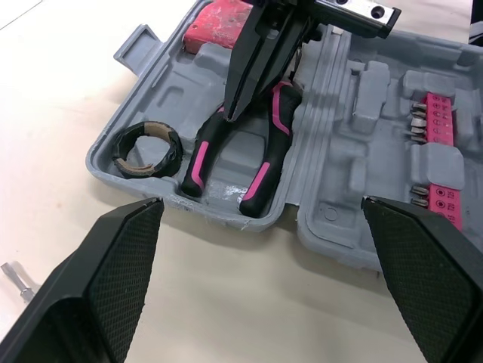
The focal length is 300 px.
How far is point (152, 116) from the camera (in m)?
0.209
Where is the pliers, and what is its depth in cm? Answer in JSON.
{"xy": [284, 100], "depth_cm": 19.7}
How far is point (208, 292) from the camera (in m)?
0.169
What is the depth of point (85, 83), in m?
0.248
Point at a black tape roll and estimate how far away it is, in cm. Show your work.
Pixel: (168, 166)
Edges: (112, 149), (182, 149)
Size in pixels = 182 - 112 = 70 px
True size: about 4.3 cm
Distance = focal length * true size / size in pixels = 300 * 4.3 / 70 = 18.4 cm
